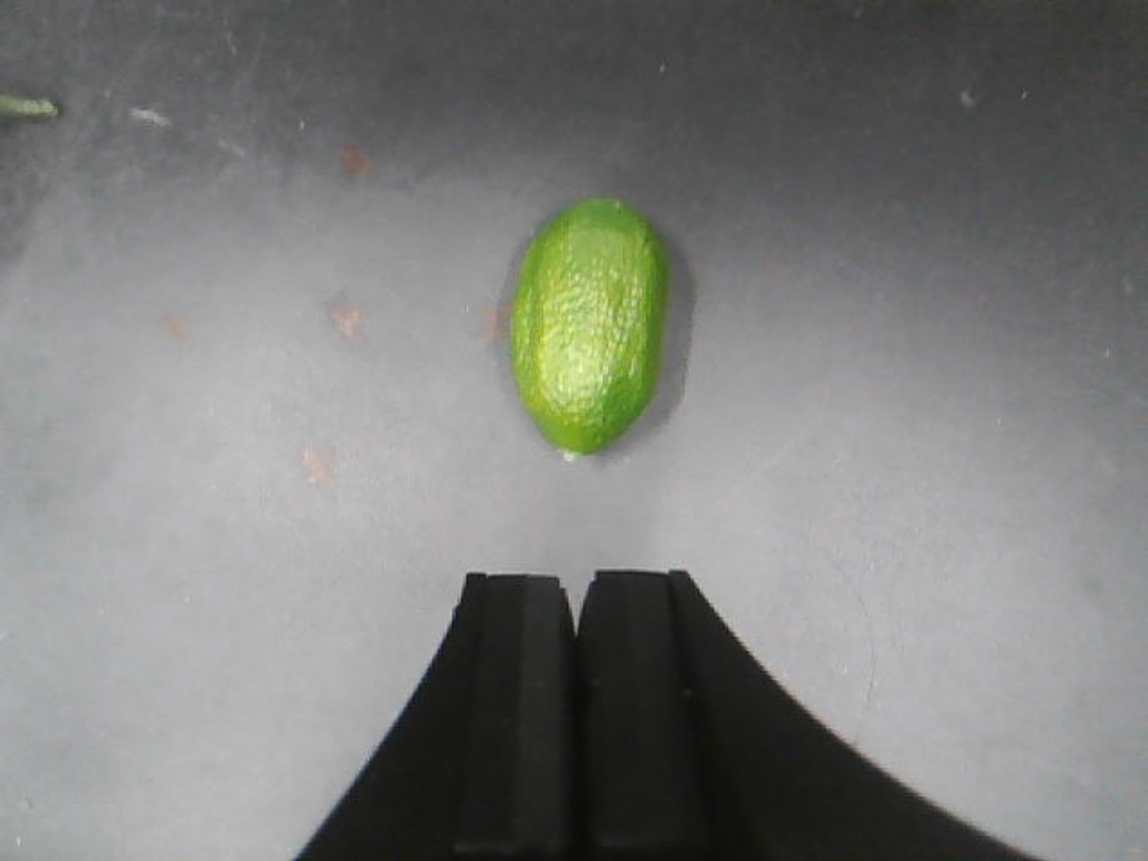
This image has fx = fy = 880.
1. How far from the camera would you say the small smooth green fruit at (587, 318) is, in cm? Reply in plain English.
It's 26.5 centimetres away.
2. will need to grip the small smooth green fruit at (587, 318), how wide is it
In cm, please. Reply in plain English.
It's about 4.8 centimetres across.
3. Whats the length of the small smooth green fruit at (587, 318)
In cm, please. Reply in plain English.
It's about 8.1 centimetres long.
